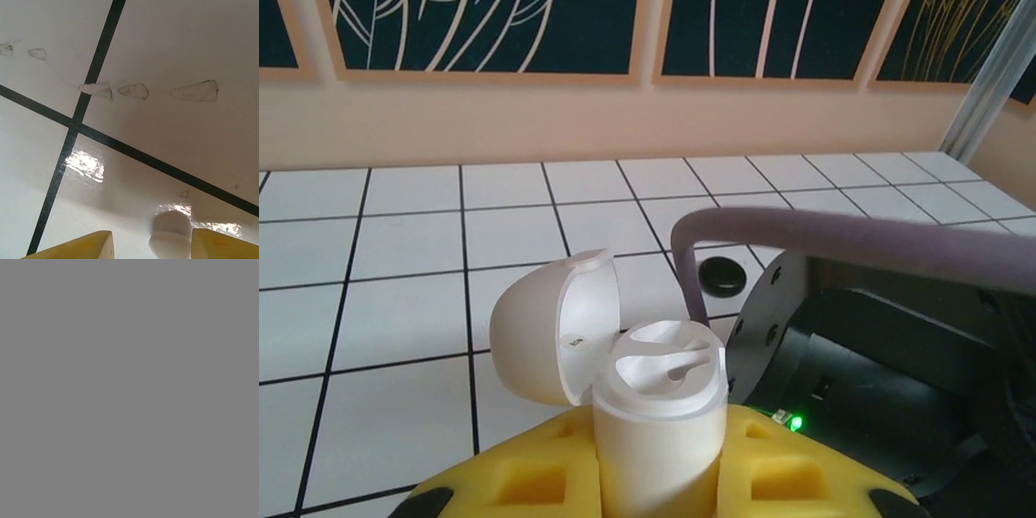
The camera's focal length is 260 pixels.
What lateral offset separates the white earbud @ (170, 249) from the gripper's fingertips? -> Roughly 0.3 inches right for the white earbud @ (170, 249).
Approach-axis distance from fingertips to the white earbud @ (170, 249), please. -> Close to 0.4 inches.
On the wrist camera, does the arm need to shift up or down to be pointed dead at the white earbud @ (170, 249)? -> Go down to aim at the white earbud @ (170, 249).
